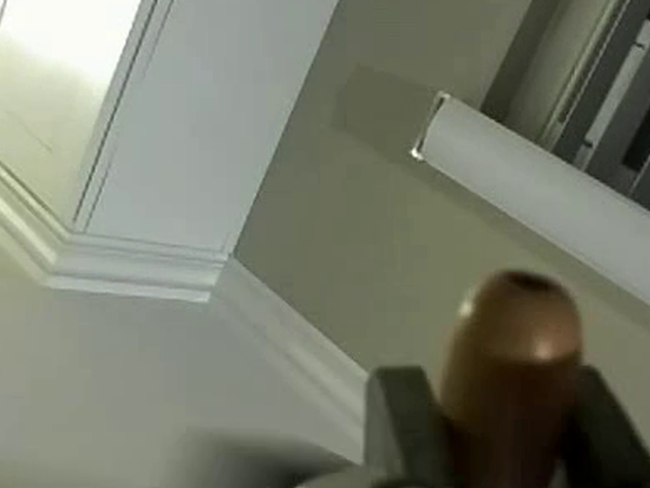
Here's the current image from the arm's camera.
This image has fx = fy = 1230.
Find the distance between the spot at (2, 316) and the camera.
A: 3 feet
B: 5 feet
B
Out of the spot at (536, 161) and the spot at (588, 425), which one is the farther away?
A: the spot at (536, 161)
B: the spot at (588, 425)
A
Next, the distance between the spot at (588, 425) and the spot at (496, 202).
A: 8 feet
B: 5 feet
B
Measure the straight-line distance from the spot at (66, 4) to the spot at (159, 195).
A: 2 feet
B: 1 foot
B
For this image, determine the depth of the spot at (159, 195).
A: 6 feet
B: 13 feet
A
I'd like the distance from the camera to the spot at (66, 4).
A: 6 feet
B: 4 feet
A
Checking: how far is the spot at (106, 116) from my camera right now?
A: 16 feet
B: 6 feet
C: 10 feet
B
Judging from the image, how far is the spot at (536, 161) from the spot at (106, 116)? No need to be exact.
2 feet
